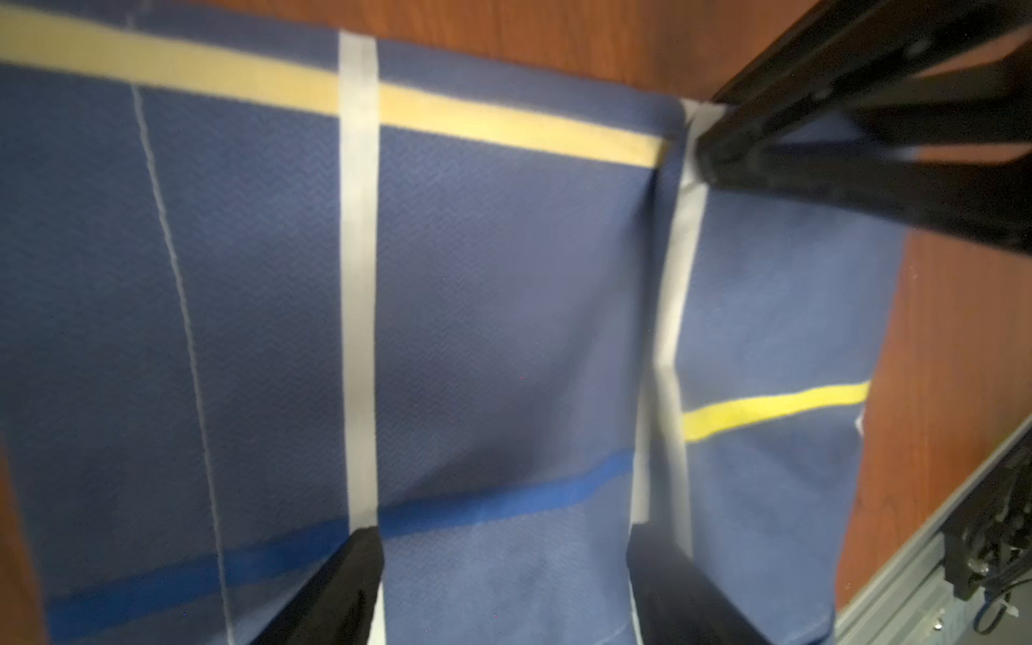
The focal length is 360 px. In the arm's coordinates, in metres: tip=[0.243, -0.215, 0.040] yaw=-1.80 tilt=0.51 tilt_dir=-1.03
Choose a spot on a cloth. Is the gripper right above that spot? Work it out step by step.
Cloth: at (173, 364)
Going straight down, the gripper lands at: (482, 481)
Error right in the picture ≈ -0.075 m
Error up in the picture ≈ 0.044 m
Picture right, in the arm's axes = (cos(yaw), sin(yaw)) = (cos(-1.80), sin(-1.80)) = (-0.227, -0.974)
Picture up, in the arm's axes = (-sin(yaw), cos(yaw)) = (0.974, -0.227)
Move = error right × picture right + error up × picture up = -0.075 × (-0.227, -0.974) + 0.044 × (0.974, -0.227) = (0.060, 0.063) m
Target = tip + move = (0.243, -0.215) + (0.060, 0.063) = (0.303, -0.152) m
Length of the move = √(0.060² + 0.063²) = 0.087 m
Lined up (within 0.02 m)? 0.087 ≥ 0.02, so no
